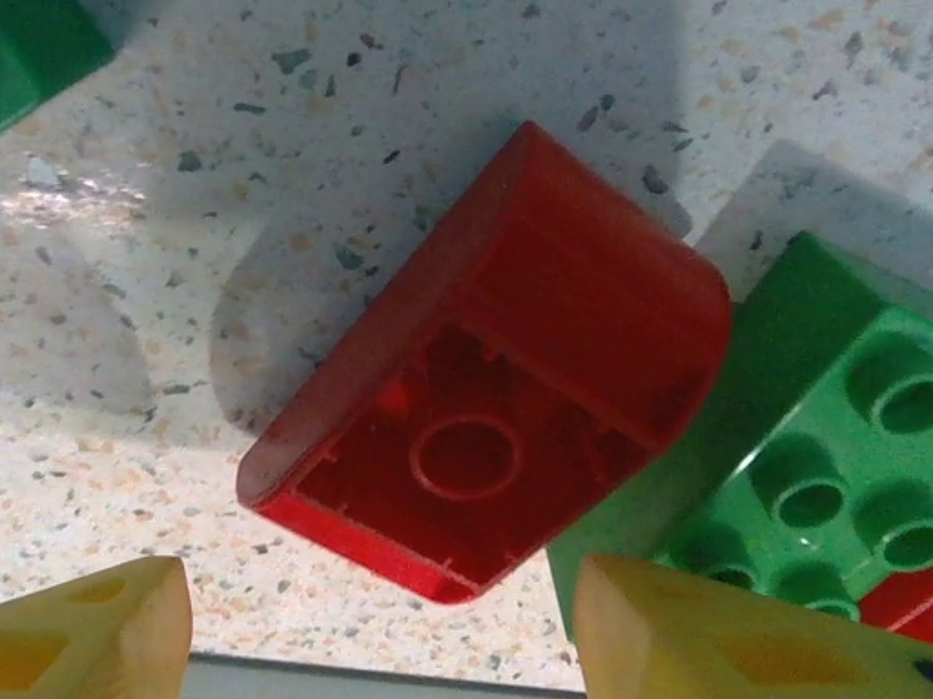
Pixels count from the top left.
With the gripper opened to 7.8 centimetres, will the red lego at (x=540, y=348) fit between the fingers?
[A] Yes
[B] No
A
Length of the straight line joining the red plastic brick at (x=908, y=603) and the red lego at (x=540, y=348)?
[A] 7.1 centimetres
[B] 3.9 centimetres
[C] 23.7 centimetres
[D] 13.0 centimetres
A
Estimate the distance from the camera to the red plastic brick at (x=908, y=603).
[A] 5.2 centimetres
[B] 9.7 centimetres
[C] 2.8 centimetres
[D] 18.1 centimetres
B
